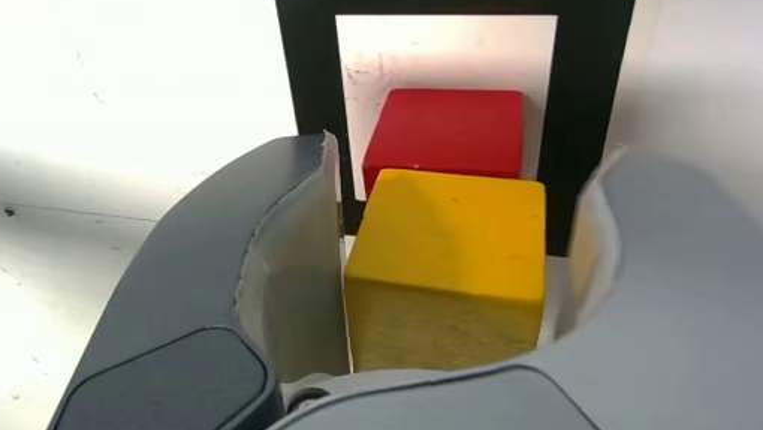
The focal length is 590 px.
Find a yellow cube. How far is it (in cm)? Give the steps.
Position in the image: (446, 261)
Edge pixels: (346, 270), (543, 270)
Apparent span = 543 − 346 = 197 px
Actual span ≈ 3.9 cm
Depth = focal length × actual span ÷ apparent span = 590 × 3.9 ÷ 197 = 11.7 cm
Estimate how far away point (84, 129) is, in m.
0.228
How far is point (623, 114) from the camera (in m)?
0.166
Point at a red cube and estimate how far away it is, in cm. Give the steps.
Position in the image: (430, 129)
Edge pixels: (370, 141), (522, 141)
Apparent span = 522 − 370 = 152 px
Actual span ≈ 4.0 cm
Depth = focal length × actual span ÷ apparent span = 590 × 4.0 ÷ 152 = 15.5 cm
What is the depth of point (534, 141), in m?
0.179
